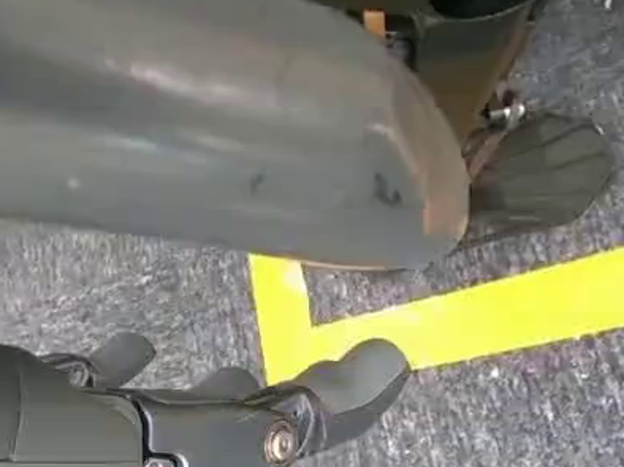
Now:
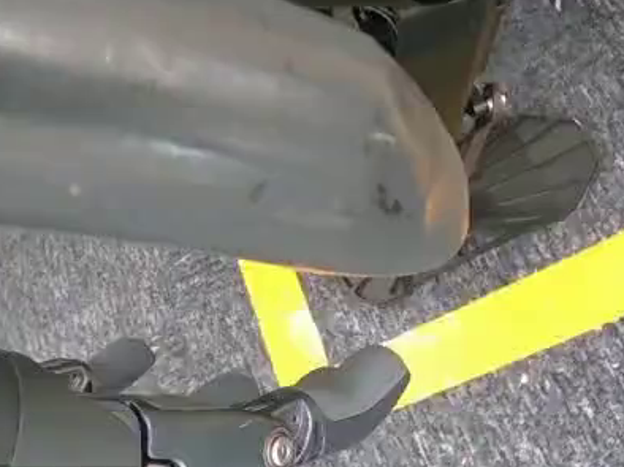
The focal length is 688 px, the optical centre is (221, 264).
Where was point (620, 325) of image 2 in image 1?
[597, 338]
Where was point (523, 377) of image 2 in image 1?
[494, 371]
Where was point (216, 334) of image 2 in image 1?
[208, 276]
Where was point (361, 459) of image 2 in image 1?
hidden
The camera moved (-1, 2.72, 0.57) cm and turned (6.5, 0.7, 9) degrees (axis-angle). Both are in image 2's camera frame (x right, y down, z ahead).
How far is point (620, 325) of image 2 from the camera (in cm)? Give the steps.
Same point in image 1: (597, 338)
Lens distortion: small
With the camera's turn undone = (597, 338) rotated by (-6.5, -0.7, -9) degrees = (604, 357)
Disparity in y = 357 − 325 = 32 px
Pixels from centre = 357 − 264 = 93 px
Depth = (focal length × move down − pixels from centre × move ahead) ÷ disparity = (688 × 2.72 − 93 × 0.57) ÷ 32 = (1871.36 − 53.01) ÷ 32 = 1818.35 ÷ 32 = 56.8 cm
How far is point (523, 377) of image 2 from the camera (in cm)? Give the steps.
Same point in image 1: (494, 371)
Lens distortion: small
With the camera's turn undone = (494, 371) rotated by (-6.5, -0.7, -9) degrees = (510, 407)
Disparity in y = 407 − 377 = 30 px
Pixels from centre = 407 − 264 = 143 px
Depth = (focal length × move down − pixels from centre × move ahead) ÷ disparity = (688 × 2.72 − 143 × 0.57) ÷ 30 = (1871.36 − 81.51) ÷ 30 = 1789.85 ÷ 30 = 59.7 cm
